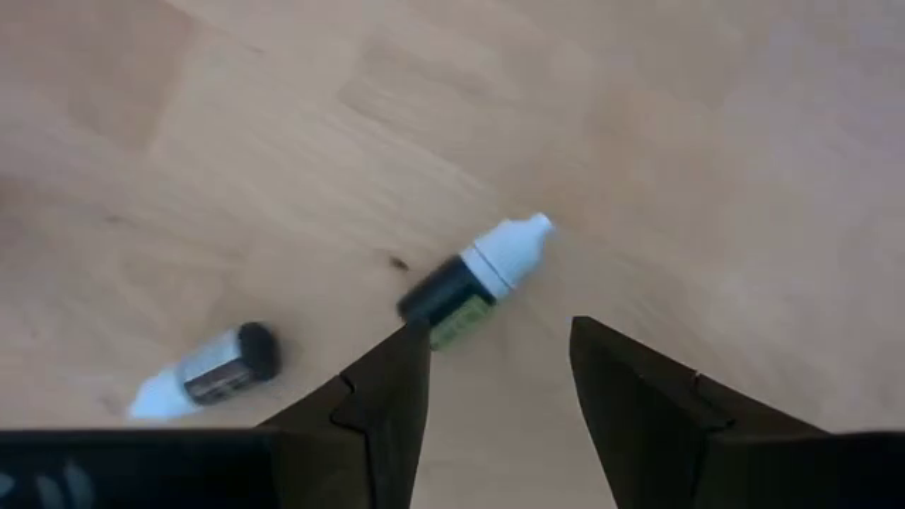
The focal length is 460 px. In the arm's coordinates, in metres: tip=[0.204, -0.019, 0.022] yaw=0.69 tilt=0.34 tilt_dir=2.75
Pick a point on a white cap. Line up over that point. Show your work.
White cap: at (508, 252)
Spot straight below the gripper: (505, 312)
Error right in the image ≈ 0.001 m
Error up in the image ≈ 0.019 m
Image right, in the arm's axes = (cos(yaw), sin(yaw)) = (cos(0.69), sin(0.69)) = (0.771, 0.637)
Image up, in the arm's axes = (-sin(yaw), cos(yaw)) = (-0.637, 0.771)
Move = error right · image right + error up · image up = 0.001 · (0.771, 0.637) + 0.019 · (-0.637, 0.771) = (-0.011, 0.015) m
New position = tip + move = (0.204, -0.019) + (-0.011, 0.015) = (0.193, -0.004) m
Length of the move = √((-0.011)² + 0.015²) = 0.019 m
Already lined up (within 0.02 m)? 0.019 < 0.02, so yes
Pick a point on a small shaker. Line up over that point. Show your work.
Small shaker: at (212, 372)
Spot straight below the gripper: (505, 312)
Error right in the image ≈ -0.086 m
Error up in the image ≈ -0.017 m
Image right, in the arm's axes = (cos(yaw), sin(yaw)) = (cos(0.69), sin(0.69)) = (0.771, 0.637)
Image up, in the arm's axes = (-sin(yaw), cos(yaw)) = (-0.637, 0.771)
Move = error right · image right + error up · image up = -0.086 · (0.771, 0.637) + (-0.017) · (-0.637, 0.771) = (-0.055, -0.068) m
New position = tip + move = (0.204, -0.019) + (-0.055, -0.068) = (0.149, -0.087) m
Length of the move = √((-0.055)² + (-0.068)²) = 0.087 m
Already lined up (within 0.02 m)? 0.087 ≥ 0.02, so no
